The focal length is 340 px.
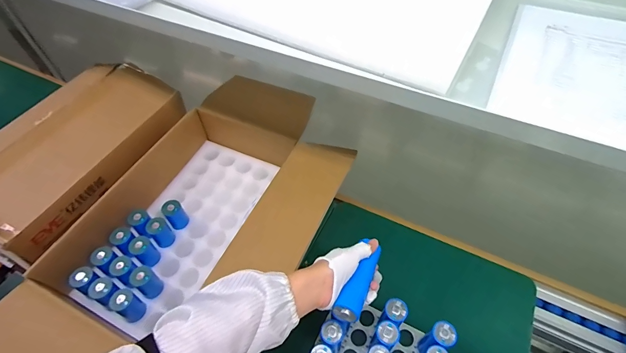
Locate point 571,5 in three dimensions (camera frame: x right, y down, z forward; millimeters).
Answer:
(320, -211, 417)

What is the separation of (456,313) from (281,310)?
49.0cm

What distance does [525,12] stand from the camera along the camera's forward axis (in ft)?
1.387

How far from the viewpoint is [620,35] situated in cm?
39.0

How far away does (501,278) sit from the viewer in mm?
753

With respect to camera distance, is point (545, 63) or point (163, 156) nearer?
point (545, 63)

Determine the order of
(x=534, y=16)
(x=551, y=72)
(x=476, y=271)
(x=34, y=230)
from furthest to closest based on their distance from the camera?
(x=476, y=271) > (x=34, y=230) > (x=534, y=16) > (x=551, y=72)

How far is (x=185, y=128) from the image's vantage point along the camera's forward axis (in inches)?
32.26

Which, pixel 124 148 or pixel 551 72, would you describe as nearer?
pixel 551 72

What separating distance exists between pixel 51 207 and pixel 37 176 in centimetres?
16.5

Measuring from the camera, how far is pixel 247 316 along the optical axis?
41.6 cm

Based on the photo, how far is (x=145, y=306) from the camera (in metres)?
0.651

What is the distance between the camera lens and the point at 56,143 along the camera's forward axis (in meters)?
0.767

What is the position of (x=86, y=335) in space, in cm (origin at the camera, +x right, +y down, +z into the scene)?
(-44.5, 31.1, 66.1)

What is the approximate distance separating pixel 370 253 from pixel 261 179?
0.391m

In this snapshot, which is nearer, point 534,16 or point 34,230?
point 534,16

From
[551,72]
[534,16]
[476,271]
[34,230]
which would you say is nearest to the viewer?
[551,72]

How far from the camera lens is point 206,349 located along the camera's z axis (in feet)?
1.273

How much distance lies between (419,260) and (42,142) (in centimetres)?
88.8

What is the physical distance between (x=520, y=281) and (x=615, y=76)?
0.543m

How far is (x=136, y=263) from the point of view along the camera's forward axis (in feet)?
2.136

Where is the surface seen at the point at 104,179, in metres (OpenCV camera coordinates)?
(-0.467, 0.006, 0.755)

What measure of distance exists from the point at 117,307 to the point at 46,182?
41.8 centimetres
